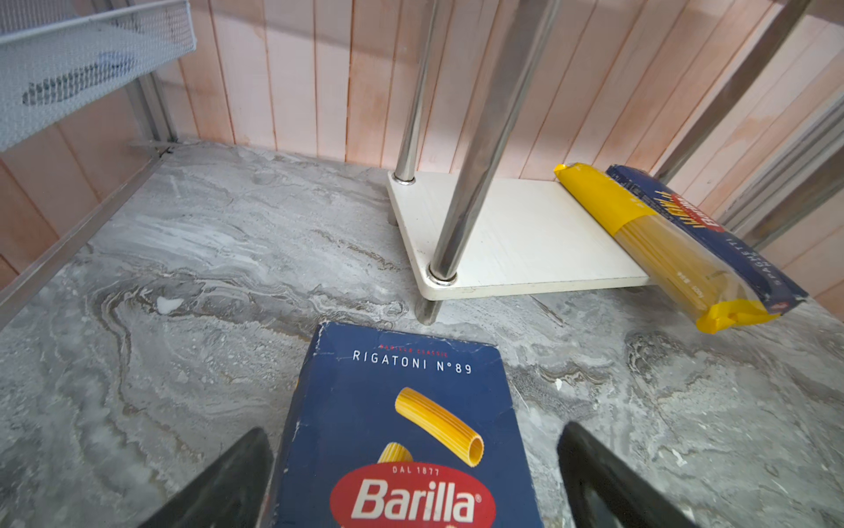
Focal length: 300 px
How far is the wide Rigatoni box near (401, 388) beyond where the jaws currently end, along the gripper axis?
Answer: Looks like 8.3 cm.
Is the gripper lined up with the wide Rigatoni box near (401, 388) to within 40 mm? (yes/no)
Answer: no
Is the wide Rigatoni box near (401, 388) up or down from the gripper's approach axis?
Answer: You'd move down.
